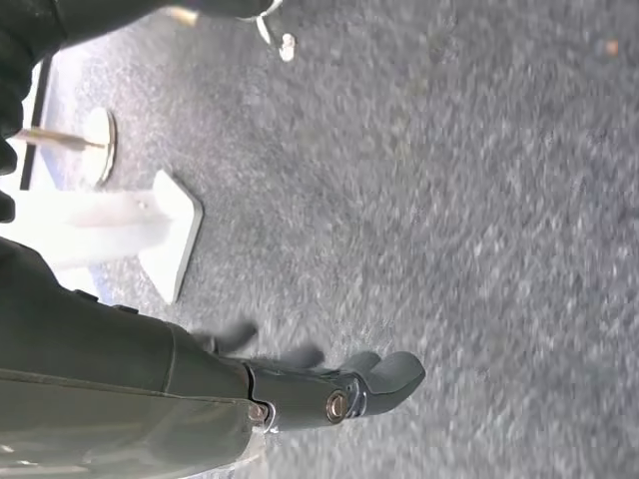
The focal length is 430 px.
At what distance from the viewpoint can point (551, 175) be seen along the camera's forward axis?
620mm

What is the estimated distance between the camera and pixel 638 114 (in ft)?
1.811

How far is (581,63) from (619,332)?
1.198 ft

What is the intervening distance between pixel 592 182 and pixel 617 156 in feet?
0.136

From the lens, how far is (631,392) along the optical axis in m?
0.540

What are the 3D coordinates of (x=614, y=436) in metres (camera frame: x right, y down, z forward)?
(0.374, 0.250, 0.550)

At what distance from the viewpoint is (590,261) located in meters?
0.580

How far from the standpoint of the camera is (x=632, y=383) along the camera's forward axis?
0.540 m

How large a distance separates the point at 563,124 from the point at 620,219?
6.00 inches

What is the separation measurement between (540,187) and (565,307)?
17.4 cm

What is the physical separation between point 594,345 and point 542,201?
0.207m

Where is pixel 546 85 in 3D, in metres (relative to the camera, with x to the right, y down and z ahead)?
(0.328, -0.223, 0.632)

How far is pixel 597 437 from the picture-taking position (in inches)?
22.13

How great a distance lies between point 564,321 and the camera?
0.598m

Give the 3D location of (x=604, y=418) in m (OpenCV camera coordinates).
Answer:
(0.367, 0.231, 0.559)

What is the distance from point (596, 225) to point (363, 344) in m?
0.453

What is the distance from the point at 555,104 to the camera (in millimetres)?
622

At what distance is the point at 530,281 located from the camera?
633mm
